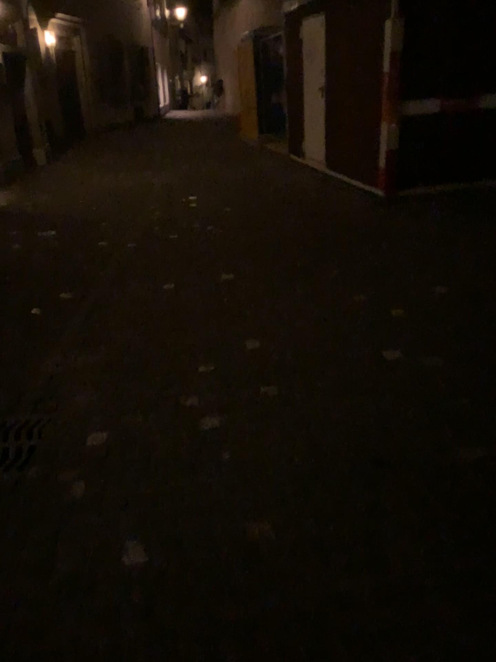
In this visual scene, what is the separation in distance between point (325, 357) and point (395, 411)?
0.65 metres

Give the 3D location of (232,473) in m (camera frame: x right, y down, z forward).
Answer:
(-0.06, 0.61, 2.22)

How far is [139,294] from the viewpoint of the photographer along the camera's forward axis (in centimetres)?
423

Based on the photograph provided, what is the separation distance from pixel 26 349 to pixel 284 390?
1.71 metres

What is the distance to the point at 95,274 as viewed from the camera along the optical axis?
477 cm

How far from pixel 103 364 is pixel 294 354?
113 cm

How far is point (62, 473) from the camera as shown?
228cm

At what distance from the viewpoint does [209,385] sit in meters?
2.93

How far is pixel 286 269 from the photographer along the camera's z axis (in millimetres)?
4562

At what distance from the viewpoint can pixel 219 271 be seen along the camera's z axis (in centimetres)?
458

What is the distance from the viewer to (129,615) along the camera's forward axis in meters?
1.62

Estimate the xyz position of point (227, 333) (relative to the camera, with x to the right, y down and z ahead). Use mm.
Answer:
(-126, 63, 3510)

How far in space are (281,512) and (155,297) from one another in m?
2.49

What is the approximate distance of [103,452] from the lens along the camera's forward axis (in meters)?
2.41

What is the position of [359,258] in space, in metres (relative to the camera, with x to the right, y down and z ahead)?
(0.98, -0.57, 4.75)

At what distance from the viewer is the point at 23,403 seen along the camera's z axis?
2.87m

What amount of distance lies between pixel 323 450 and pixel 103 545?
96 centimetres
